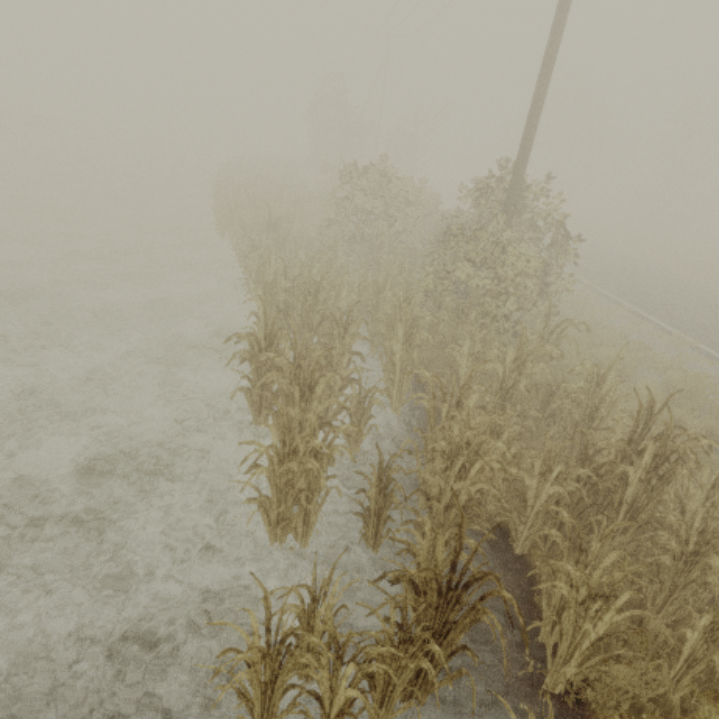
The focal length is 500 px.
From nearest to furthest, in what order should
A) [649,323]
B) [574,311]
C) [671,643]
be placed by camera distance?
[671,643]
[574,311]
[649,323]

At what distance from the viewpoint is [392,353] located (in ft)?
27.6

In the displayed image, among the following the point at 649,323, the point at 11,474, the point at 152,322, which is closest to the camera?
the point at 11,474

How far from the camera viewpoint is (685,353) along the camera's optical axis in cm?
1409

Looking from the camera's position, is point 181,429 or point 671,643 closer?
point 671,643

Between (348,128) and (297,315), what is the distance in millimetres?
33073

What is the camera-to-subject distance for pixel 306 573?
5.06m

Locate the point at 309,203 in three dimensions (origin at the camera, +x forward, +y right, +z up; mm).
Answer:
(22221, -2296, 6665)

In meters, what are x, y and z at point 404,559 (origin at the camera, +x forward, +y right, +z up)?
(5.49, 0.49, -2.24)

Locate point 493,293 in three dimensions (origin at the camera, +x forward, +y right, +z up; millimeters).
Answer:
(10426, 2587, 1249)

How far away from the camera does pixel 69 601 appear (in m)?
4.17

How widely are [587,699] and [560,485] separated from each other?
1980 mm

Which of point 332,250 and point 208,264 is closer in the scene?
point 332,250

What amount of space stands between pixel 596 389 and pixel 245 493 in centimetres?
501

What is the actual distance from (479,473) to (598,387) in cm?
298

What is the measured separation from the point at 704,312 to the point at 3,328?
67.5 feet

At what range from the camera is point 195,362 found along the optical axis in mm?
9294

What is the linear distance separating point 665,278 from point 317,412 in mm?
23322

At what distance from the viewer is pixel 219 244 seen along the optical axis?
743 inches

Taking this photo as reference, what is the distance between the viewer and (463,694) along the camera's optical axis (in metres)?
4.13

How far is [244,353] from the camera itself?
268 inches

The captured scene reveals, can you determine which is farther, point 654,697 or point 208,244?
point 208,244

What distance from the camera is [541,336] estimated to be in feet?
29.9
